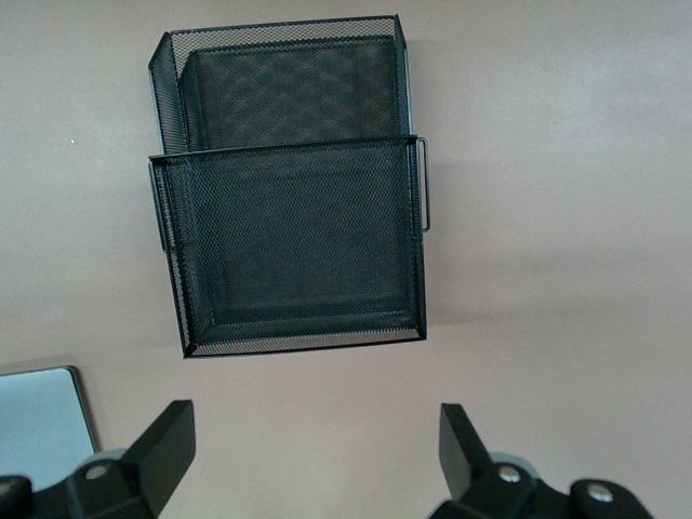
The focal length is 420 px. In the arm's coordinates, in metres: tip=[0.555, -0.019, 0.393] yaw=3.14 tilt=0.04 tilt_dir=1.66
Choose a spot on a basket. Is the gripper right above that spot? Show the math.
Basket: at (293, 183)
Going straight down, the gripper lands at: (336, 259)
Error right in the image ~ -0.053 m
Error up in the image ~ 0.099 m
Image right, in the arm's axes = (cos(yaw), sin(yaw)) = (cos(3.14), sin(3.14)) = (-1.000, 0.002)
Image up, in the arm's axes = (-sin(yaw), cos(yaw)) = (-0.002, -1.000)
Move = error right * image right + error up * image up = -0.053 * (-1.000, 0.002) + 0.099 * (-0.002, -1.000) = (0.053, -0.099) m
New position = tip + move = (0.555, -0.019) + (0.053, -0.099) = (0.608, -0.118) m
Distance to move = sqrt(0.053**2 + (-0.099)**2) = 0.112 m
Lined up (within 0.02 m)? 0.112 >= 0.02, so no
